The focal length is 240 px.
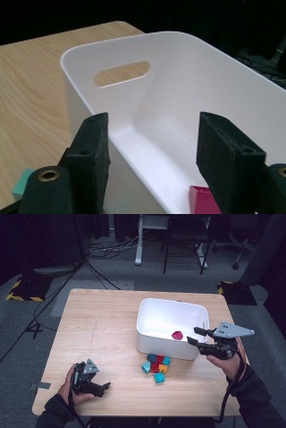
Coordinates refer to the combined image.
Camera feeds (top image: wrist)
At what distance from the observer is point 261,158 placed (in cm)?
7.1

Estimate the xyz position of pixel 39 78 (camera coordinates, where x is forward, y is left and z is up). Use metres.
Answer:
(0.451, 0.194, 0.053)

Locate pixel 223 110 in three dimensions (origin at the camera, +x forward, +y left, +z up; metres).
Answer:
(0.311, -0.101, -0.004)

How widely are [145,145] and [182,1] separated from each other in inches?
55.28

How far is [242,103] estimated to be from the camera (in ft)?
0.95

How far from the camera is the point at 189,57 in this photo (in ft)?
1.08

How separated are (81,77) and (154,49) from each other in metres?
0.10

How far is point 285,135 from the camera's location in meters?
0.26

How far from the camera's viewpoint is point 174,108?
1.235 feet

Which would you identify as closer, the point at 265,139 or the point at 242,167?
the point at 242,167

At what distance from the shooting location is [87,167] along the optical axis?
69 millimetres

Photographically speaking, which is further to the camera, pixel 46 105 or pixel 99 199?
pixel 46 105

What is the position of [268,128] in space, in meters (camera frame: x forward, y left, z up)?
(0.270, -0.136, -0.023)

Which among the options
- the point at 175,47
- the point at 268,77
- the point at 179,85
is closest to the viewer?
the point at 175,47

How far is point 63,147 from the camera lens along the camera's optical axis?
1.111ft

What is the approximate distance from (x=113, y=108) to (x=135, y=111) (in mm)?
43

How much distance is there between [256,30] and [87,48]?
87.78 inches

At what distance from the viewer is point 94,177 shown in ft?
0.23

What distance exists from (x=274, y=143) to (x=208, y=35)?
1.54 metres

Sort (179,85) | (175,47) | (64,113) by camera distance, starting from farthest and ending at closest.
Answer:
(64,113) > (179,85) > (175,47)

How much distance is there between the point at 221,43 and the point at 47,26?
125.0 centimetres

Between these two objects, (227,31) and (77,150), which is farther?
(227,31)

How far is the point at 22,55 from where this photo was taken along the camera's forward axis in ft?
1.66
